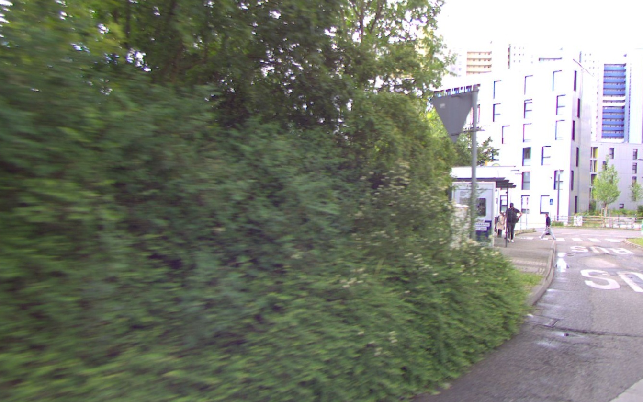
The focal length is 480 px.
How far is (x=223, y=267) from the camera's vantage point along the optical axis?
13.0 ft

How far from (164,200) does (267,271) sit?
1116 mm

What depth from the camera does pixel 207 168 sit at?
158 inches

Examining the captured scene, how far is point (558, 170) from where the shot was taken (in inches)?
2177

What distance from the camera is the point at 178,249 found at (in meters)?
3.47

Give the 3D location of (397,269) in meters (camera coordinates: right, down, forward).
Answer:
(0.74, 0.65, 4.63)

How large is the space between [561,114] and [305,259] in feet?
193

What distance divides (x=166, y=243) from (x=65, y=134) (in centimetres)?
95

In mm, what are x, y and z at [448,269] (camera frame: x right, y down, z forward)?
(1387, 715, 5151)

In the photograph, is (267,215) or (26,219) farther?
(267,215)

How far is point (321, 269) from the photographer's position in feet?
14.2

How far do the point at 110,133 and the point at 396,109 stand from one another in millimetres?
5180

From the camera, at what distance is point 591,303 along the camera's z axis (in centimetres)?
808

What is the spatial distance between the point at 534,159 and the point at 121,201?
5959 cm

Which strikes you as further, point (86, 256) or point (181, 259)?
point (181, 259)

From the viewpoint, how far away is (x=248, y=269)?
3932 mm

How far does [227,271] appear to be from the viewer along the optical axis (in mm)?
4185

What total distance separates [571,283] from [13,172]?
1033 centimetres

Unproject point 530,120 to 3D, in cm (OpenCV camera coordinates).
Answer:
(2523, -927, 5756)

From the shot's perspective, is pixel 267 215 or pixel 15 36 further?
pixel 267 215

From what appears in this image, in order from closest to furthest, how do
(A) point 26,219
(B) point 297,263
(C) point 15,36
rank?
(C) point 15,36, (A) point 26,219, (B) point 297,263

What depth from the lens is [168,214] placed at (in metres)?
3.60

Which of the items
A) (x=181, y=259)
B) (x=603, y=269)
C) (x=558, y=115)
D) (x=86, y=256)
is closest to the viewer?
(x=86, y=256)
